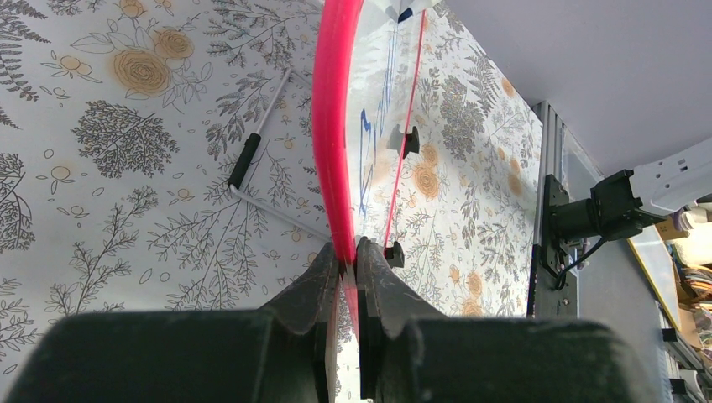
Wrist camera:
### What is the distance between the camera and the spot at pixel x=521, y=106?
The range from the camera to the spot at pixel x=521, y=106 is 27.7 inches.

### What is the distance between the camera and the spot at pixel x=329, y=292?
The range from the camera to the spot at pixel x=329, y=292 is 3.5 inches.

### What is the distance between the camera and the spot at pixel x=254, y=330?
The range from the camera to the spot at pixel x=254, y=330 is 1.3 inches.

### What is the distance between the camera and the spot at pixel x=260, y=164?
The range from the camera to the spot at pixel x=260, y=164 is 12.4 inches.

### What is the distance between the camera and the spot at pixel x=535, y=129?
The range from the camera to the spot at pixel x=535, y=129 is 28.0 inches.

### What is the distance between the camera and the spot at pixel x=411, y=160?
The range from the camera to the spot at pixel x=411, y=160 is 17.4 inches.

